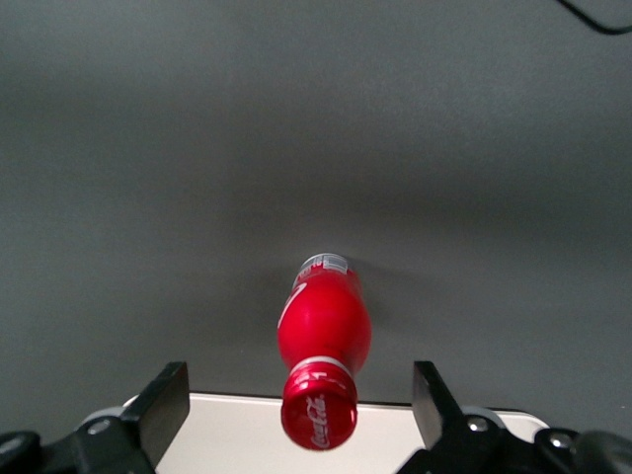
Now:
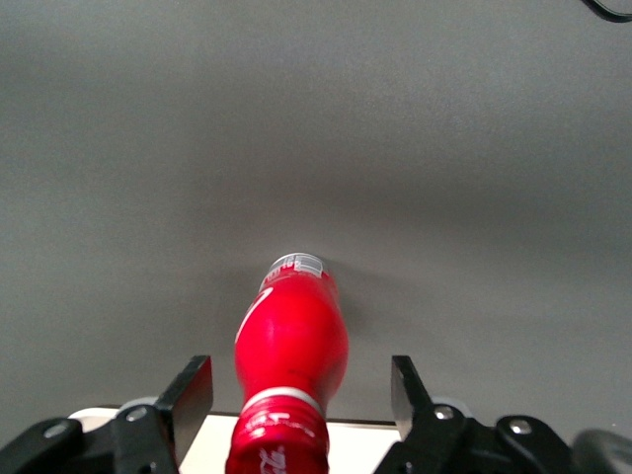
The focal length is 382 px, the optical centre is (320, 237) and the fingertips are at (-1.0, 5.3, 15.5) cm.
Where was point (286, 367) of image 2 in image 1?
[321, 343]
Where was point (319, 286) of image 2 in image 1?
[345, 282]
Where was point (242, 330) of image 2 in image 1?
[283, 317]
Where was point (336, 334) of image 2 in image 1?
[361, 320]
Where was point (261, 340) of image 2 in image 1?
[299, 324]
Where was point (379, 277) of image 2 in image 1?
[399, 274]
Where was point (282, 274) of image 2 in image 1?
[313, 271]
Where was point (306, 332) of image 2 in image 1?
[336, 317]
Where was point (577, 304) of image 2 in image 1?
[584, 295]
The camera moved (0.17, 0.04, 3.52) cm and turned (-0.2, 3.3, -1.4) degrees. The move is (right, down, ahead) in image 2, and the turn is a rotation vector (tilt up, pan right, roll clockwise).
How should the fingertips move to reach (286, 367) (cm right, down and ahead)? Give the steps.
In image 1: (321, 343)
Lens distortion: small
Without the rotation = (321, 343) rotated by (0.2, -3.3, 1.4) degrees = (296, 341)
Disparity in y = 341 - 367 = -26 px
Pixels from centre = 341 - 237 = 104 px
Depth = (focal length × move down - pixels from centre × move ahead) / disparity = (382 × 0.04 - 104 × 3.52) / (-26) = (15.28 - 366.08) / (-26) = -350.8 / (-26) = 13.5 cm
Right of the camera = (x - centre x) × depth / focal length = (286 - 320) × 13.5 / 382 = -1.2 cm
Down from the camera = (y - centre y) × depth / focal length = (367 - 237) × 13.5 / 382 = 4.6 cm
Offset = (right, down, depth) - fingertips = (-1.2, 4.6, 13.5) - (-1.0, 5.3, 15.5) = (-0.2, -0.7, -2.0) cm
If I closed now, would that point be between the fingertips? yes
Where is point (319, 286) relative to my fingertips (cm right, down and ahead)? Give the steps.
In image 1: (345, 282)
Lens distortion: small
Without the rotation = (345, 282) rotated by (0.2, -3.3, 1.4) degrees = (322, 281)
Disparity in y = 281 - 286 = -5 px, too small to triangulate
Depth ≈ 18.8 cm
Right of the camera = (x - centre x) × depth / focal length = (319 - 320) × 18.8 / 382 = 0.0 cm
Down from the camera = (y - centre y) × depth / focal length = (286 - 237) × 18.8 / 382 = 2.4 cm
Offset = (right, down, depth) - fingertips = (0.0, 2.4, 18.8) - (-1.0, 5.3, 15.5) = (1.0, -2.9, 3.3) cm
If I closed now, would that point be between the fingertips? no
